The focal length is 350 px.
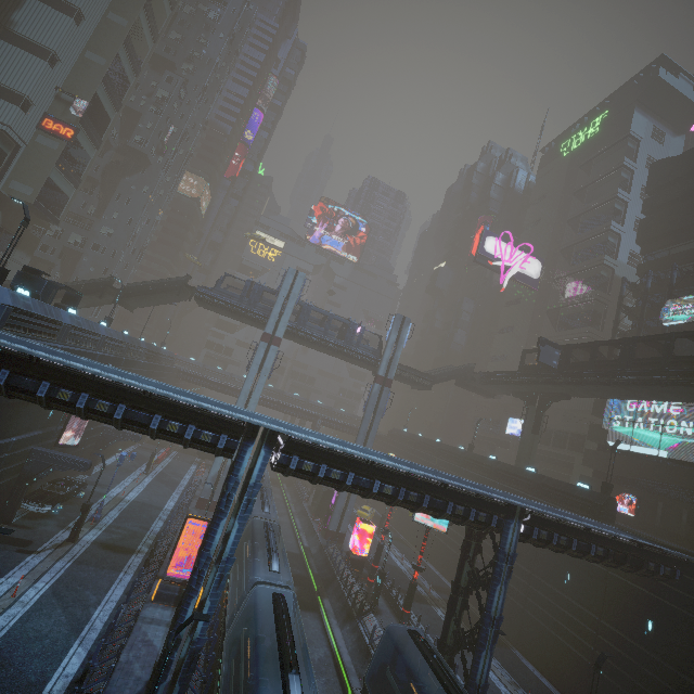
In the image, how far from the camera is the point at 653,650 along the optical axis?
824 inches

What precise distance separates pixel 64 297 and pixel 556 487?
44.4m

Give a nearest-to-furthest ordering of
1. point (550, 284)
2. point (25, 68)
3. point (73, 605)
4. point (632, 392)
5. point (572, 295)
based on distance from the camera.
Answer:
point (73, 605) < point (632, 392) < point (25, 68) < point (572, 295) < point (550, 284)

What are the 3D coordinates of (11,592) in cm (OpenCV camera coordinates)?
(-1676, 1227, 1733)

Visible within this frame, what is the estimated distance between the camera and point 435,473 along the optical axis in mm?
18844

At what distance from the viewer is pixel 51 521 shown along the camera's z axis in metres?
24.5

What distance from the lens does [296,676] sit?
11.1 meters

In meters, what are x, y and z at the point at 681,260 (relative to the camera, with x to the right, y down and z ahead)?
(37.51, -9.67, 38.91)

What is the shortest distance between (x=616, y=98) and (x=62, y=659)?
3845 inches

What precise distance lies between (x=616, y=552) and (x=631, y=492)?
1990 cm

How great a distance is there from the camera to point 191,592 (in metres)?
13.6

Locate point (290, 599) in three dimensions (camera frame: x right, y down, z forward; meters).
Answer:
(-2.72, 12.05, 16.58)

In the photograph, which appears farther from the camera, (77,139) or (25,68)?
(77,139)

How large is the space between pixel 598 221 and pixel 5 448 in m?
76.8

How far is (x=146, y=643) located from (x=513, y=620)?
28678mm

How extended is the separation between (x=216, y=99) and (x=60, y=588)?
270 ft

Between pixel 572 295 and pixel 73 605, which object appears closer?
pixel 73 605

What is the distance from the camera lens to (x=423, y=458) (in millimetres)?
51531

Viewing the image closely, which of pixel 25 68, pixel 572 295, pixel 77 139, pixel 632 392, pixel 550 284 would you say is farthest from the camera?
pixel 550 284

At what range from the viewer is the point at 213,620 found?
60.3ft

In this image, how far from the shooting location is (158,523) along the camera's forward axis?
29375mm

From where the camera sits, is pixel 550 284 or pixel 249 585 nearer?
pixel 249 585

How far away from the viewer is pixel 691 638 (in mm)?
19656
